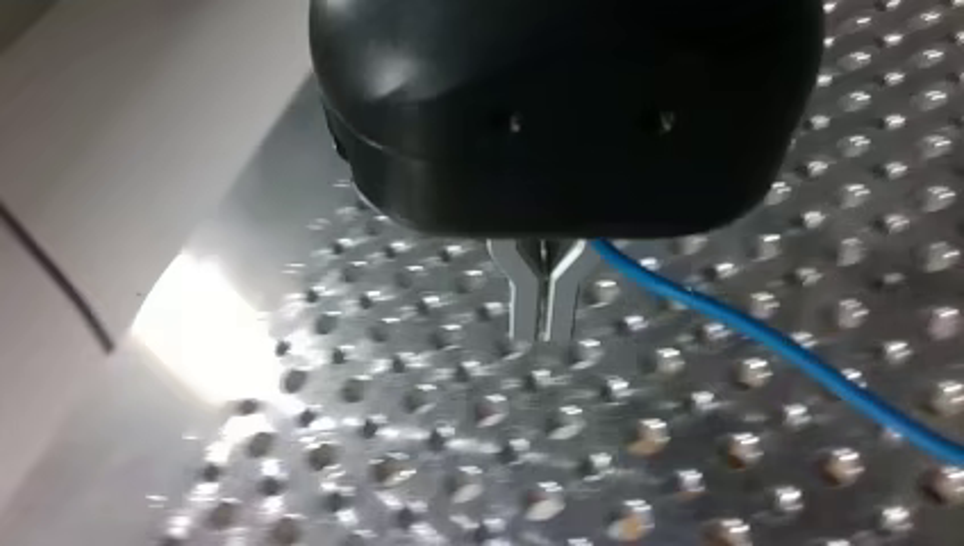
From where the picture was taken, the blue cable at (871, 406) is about 15.4 cm away.
